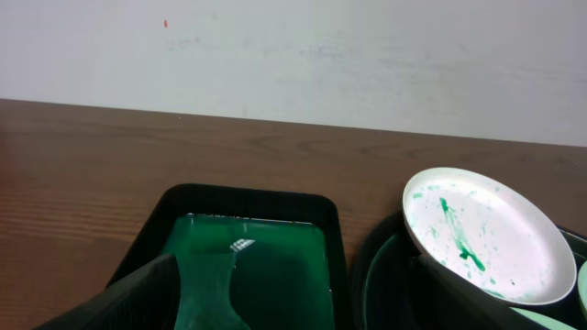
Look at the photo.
Question: Forward gap along the gripper's pointing direction between gripper tips and the black tray @ 190,198? Answer in a sentence.
Answer: The approach depth from the fingertips to the black tray @ 190,198 is about 20.9 cm.

Question: By how much, and which way, is the black tray @ 190,198 off to the side of the gripper? Answer in a sentence.
Answer: Measured sideways from the fingers, the position of the black tray @ 190,198 is 11.6 cm to the left.

